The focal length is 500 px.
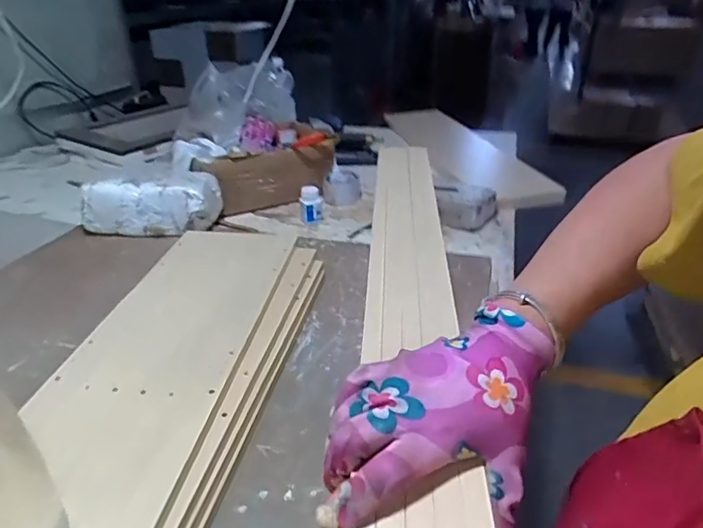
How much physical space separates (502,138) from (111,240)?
112.8 centimetres

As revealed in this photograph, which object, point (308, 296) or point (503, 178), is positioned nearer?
point (308, 296)

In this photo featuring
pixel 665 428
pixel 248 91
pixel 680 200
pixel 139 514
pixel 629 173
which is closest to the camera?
pixel 665 428

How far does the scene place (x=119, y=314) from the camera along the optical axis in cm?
67.3

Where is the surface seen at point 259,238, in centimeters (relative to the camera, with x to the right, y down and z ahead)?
(-16.4, -4.4, 89.2)

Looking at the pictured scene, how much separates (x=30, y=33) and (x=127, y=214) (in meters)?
1.235

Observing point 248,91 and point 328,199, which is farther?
point 248,91

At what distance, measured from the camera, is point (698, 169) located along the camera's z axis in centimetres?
32.6

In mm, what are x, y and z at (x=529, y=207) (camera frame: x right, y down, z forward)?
(393, -125, 1110)

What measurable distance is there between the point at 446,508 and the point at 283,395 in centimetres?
38.3

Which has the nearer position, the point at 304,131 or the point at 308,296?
the point at 308,296

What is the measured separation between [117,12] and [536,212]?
1764mm

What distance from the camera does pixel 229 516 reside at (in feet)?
1.571

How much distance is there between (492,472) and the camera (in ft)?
0.939

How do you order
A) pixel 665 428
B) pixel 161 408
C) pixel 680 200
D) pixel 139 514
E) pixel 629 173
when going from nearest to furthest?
1. pixel 665 428
2. pixel 680 200
3. pixel 629 173
4. pixel 139 514
5. pixel 161 408

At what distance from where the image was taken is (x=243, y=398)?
0.567 meters

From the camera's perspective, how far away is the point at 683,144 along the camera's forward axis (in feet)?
1.187

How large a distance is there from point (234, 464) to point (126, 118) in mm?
1767

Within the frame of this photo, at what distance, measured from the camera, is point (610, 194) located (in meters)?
0.389

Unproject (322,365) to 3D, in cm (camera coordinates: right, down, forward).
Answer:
(-3.8, 13.5, 66.9)

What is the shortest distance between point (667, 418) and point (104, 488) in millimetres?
438

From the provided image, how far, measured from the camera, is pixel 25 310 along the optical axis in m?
0.829

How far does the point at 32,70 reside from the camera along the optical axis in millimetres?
1609
